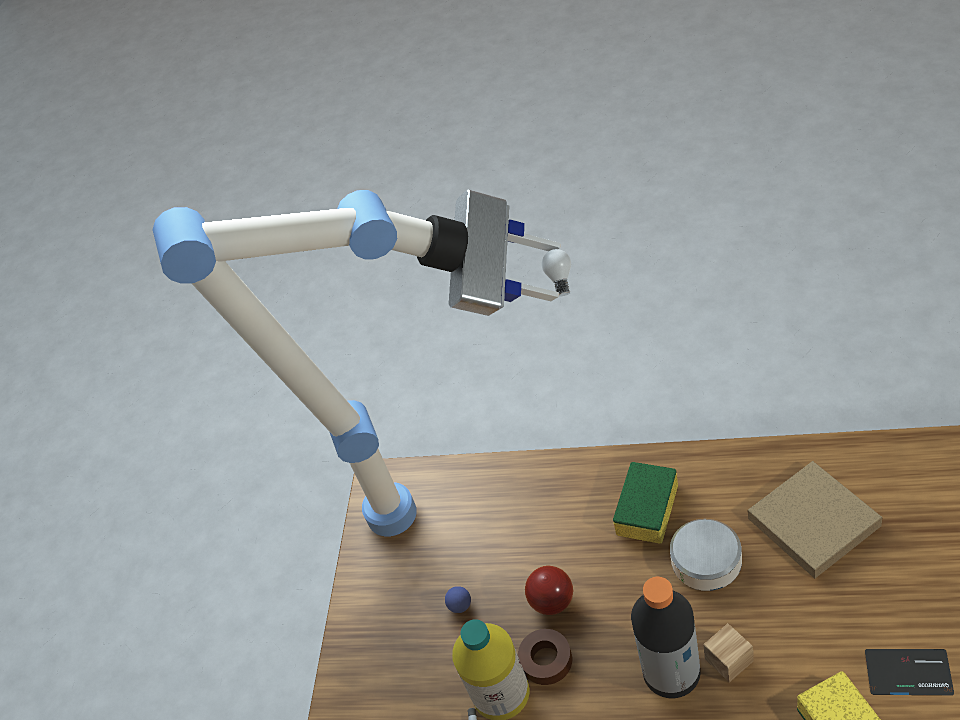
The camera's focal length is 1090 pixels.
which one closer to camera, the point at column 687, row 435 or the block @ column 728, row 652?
the block @ column 728, row 652

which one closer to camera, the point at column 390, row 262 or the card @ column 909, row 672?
the card @ column 909, row 672

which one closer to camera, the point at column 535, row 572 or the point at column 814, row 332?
the point at column 535, row 572

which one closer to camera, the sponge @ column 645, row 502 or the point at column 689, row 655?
the point at column 689, row 655

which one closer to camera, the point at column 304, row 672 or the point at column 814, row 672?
the point at column 814, row 672

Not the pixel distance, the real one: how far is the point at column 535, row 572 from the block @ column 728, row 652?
0.24m

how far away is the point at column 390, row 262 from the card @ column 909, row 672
2.17m

